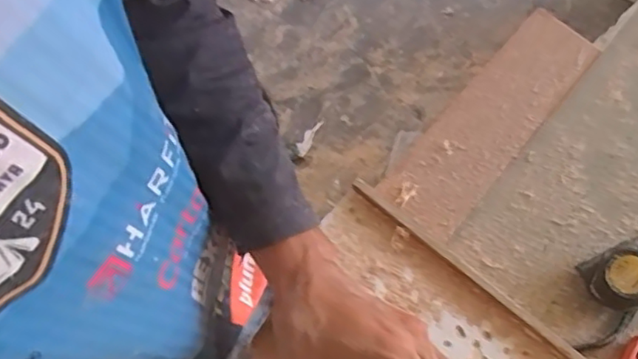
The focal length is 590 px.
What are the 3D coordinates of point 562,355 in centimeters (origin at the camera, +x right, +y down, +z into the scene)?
(21.3, 15.5, 48.2)

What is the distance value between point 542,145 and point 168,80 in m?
0.36

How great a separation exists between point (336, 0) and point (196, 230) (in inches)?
51.06

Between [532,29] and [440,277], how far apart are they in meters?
0.30

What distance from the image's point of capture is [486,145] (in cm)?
57.7

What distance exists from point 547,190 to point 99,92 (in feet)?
1.35

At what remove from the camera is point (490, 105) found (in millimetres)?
588

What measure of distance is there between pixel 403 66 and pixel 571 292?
1057 millimetres

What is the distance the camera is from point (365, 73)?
151.3cm

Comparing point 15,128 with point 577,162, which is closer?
point 15,128

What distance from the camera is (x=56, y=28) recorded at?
0.28 metres

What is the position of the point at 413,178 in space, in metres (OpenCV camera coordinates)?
(0.097, -0.001, 0.578)

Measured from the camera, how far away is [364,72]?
151.4 centimetres

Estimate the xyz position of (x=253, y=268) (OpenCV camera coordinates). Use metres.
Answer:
(-0.048, 0.072, 0.505)

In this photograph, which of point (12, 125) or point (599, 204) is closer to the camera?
point (12, 125)

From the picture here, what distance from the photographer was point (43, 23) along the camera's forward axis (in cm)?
27.0

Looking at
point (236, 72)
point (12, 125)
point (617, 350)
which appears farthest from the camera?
point (617, 350)

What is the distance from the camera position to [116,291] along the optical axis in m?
0.35

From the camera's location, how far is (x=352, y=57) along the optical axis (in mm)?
1537

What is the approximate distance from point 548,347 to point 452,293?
3.82 inches

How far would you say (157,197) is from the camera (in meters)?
0.36

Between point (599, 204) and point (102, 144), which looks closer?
point (102, 144)

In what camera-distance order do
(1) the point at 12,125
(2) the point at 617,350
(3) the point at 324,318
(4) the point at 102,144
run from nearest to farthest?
1. (1) the point at 12,125
2. (4) the point at 102,144
3. (3) the point at 324,318
4. (2) the point at 617,350
